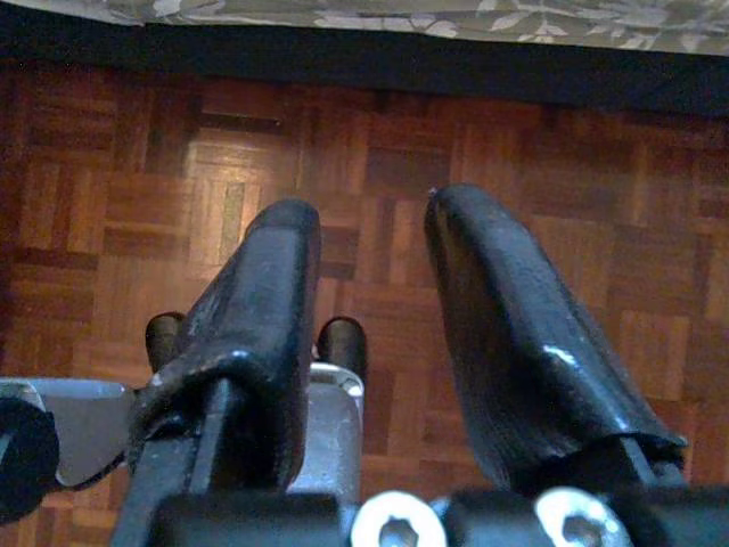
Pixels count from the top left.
Pixel x=597, y=294 lies at roughly 68.6 cm from the camera.
From the viewpoint of this photo, pixel x=57, y=209 is 66.0 cm away.
The depth at pixel x=509, y=25 is 46.1 cm.
In camera coordinates, pixel x=685, y=304 has a depth of 68.6 cm.
The depth of pixel x=198, y=98 is 65.7 cm.
The image puts pixel x=320, y=128 at a depth of 66.2 cm.
